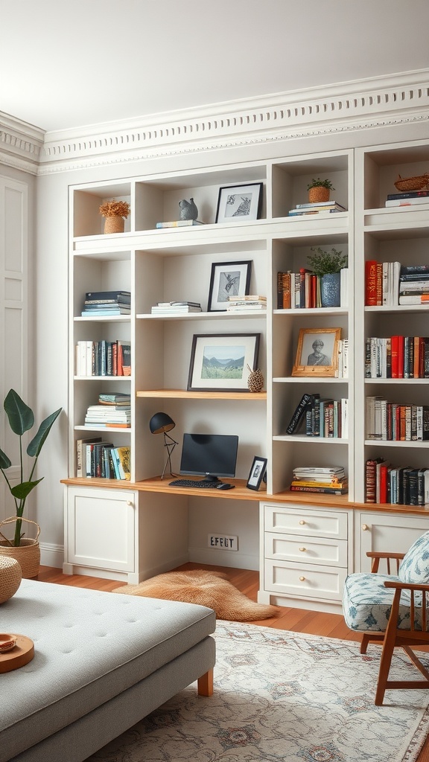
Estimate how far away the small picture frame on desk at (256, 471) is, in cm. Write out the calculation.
Edge pixels: (262, 457), (252, 490)
Physical size ≈ 21.6 cm
Size in pixels = sqrt((262 - 252)^2 + (490 - 457)^2) = 34 px
Focal length ≈ 710 px
Depth = focal length * physical size / size in pixels = 710 * 21.6 / 34 = 451.1 cm
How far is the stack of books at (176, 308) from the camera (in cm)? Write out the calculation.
Edge pixels: (151, 309), (201, 306)
Physical size ≈ 32.9 cm
Size in pixels = sqrt((201 - 151)^2 + (309 - 306)^2) = 50 px
Depth = focal length * physical size / size in pixels = 710 * 32.9 / 50 = 467.2 cm
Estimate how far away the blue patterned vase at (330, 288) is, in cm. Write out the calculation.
Edge pixels: (330, 273), (330, 307)
Physical size ≈ 19.9 cm
Size in pixels = 307 - 273 = 34 px
Depth = focal length * physical size / size in pixels = 710 * 19.9 / 34 = 415.6 cm
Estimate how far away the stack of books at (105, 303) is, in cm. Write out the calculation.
Edge pixels: (83, 305), (131, 302)
Physical size ≈ 33.3 cm
Size in pixels = sqrt((131 - 83)^2 + (305 - 302)^2) = 48 px
Depth = focal length * physical size / size in pixels = 710 * 33.3 / 48 = 492.6 cm
